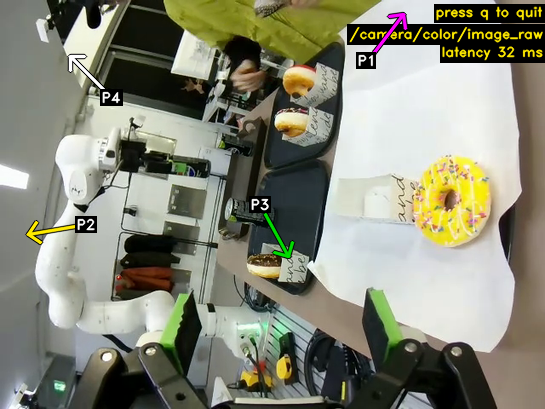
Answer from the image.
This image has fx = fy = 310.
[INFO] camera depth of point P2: 259.5 centimeters.
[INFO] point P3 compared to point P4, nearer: Point P3.
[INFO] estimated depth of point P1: 35.9 centimeters.
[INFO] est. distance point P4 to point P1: 404.4 centimeters.
